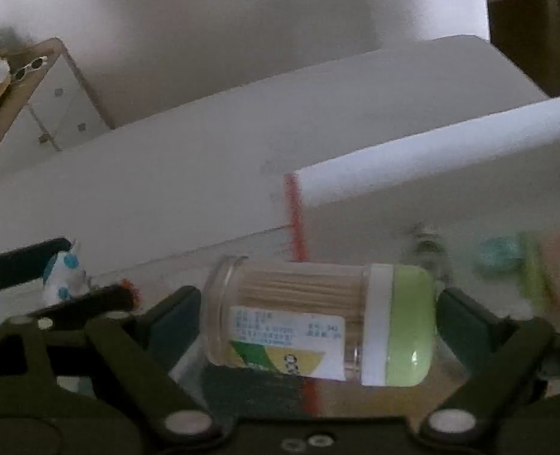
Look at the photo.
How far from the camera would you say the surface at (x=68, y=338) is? 8.7 centimeters
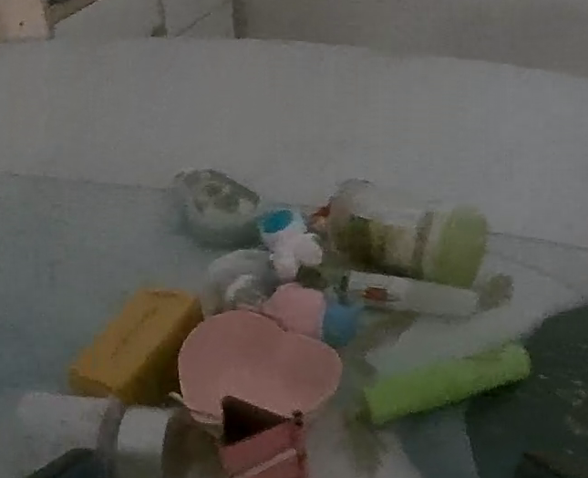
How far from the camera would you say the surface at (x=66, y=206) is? 43.2 centimeters
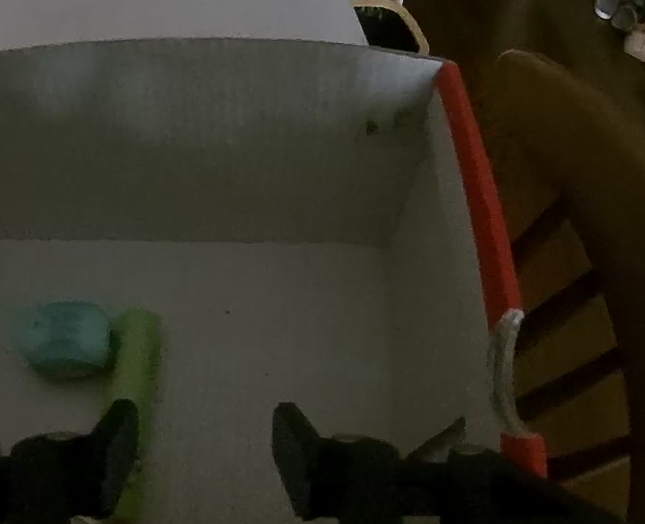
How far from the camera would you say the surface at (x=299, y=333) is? 20.6 centimeters
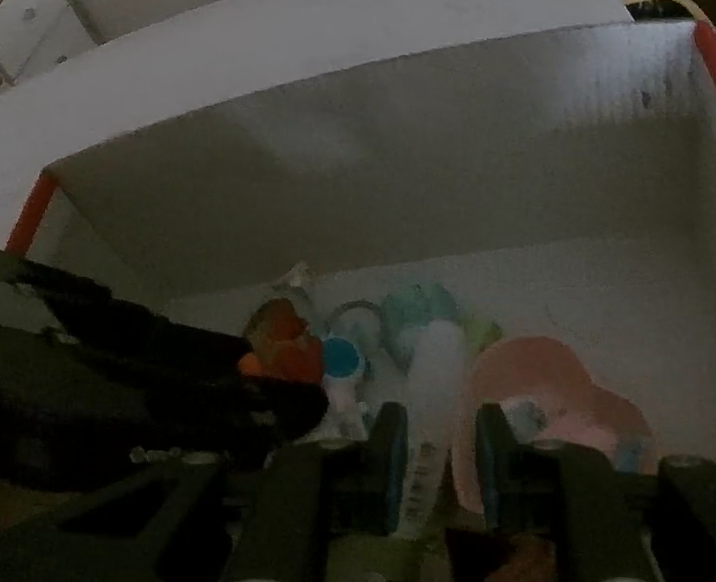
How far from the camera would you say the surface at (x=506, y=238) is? 24.3 centimeters
